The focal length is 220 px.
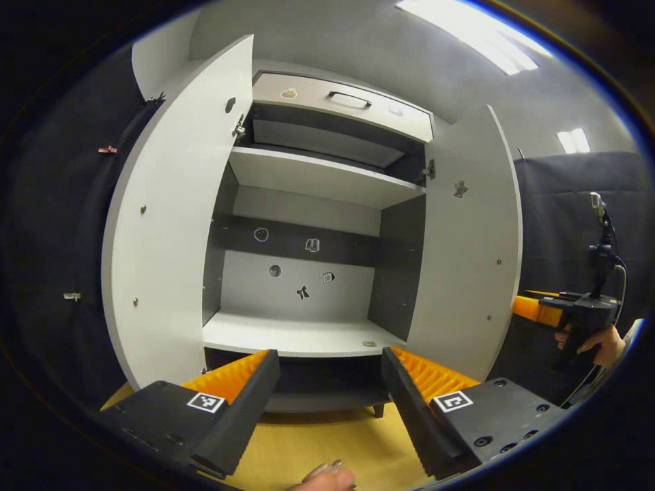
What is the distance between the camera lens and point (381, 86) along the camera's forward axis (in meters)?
1.304

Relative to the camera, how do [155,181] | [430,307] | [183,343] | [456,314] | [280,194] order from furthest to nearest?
[280,194] > [430,307] > [456,314] > [183,343] > [155,181]

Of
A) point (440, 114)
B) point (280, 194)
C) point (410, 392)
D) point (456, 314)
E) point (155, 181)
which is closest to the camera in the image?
point (410, 392)

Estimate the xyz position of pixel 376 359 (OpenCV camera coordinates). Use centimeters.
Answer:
(15.0, 39.1, 56.9)

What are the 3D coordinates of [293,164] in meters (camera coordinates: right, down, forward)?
(-0.077, -0.210, 0.464)

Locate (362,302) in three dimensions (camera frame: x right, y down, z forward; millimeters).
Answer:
(123, 227, 735)

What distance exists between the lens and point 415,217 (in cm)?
55.0

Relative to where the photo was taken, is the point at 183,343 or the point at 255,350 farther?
the point at 255,350

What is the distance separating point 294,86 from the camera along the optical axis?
430 millimetres

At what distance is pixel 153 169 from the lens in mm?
148

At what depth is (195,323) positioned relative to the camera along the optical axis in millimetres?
320

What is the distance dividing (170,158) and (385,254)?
648 mm

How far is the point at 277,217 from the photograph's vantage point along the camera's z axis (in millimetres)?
689

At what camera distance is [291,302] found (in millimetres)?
684

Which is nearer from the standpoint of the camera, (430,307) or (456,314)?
(456,314)

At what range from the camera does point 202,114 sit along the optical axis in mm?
204

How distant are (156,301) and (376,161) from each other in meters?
0.749

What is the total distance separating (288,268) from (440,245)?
0.458 m

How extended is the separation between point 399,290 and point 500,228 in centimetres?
35.4

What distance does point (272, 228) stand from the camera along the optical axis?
681 mm

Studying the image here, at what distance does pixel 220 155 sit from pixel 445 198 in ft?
1.540

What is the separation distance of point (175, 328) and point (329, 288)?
529 mm

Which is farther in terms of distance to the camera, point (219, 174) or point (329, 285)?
point (329, 285)
